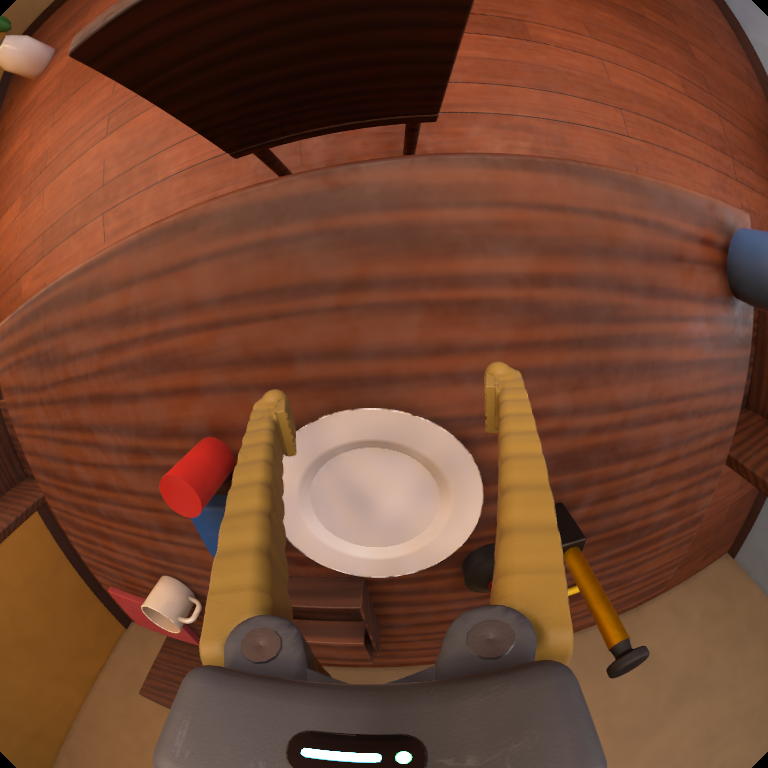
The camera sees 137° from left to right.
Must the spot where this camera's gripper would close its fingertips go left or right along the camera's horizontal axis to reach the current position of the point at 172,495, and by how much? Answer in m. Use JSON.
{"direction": "left", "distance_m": 0.228}

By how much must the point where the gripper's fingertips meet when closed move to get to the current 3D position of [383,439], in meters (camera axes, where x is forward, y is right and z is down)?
(0.098, -0.003, 0.045)

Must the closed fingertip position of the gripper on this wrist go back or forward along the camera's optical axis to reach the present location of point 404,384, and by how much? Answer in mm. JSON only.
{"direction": "forward", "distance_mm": 95}

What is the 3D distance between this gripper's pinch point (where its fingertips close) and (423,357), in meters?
0.10

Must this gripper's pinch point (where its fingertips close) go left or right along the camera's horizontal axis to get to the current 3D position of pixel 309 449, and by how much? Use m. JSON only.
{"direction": "left", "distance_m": 0.083}

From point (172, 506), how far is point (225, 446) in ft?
0.33

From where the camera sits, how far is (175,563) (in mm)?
442

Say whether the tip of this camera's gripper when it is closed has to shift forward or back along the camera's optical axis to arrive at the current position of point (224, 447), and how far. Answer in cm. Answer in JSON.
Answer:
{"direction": "forward", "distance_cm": 11.7}

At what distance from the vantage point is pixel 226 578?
69 mm

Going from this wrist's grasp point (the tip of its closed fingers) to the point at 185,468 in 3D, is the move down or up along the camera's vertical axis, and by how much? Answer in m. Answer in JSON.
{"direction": "down", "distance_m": 0.076}

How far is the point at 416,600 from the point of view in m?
0.44

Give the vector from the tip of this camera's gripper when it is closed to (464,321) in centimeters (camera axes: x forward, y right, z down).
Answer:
(7.4, 7.7, -7.5)

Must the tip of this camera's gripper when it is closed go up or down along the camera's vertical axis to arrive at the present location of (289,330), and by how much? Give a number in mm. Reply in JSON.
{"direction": "up", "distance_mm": 67}

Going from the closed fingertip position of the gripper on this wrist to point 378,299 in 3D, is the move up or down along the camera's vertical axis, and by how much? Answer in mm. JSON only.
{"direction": "up", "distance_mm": 95}

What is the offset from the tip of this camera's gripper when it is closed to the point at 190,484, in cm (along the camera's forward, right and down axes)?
(3.8, -19.7, 8.8)

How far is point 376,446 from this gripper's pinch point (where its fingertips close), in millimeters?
122

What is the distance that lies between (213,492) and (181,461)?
5.0 centimetres

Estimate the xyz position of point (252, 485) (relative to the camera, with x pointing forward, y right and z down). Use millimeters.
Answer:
(116, -52, 40)

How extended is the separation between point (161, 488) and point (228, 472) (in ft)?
0.29

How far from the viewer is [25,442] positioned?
1.270ft
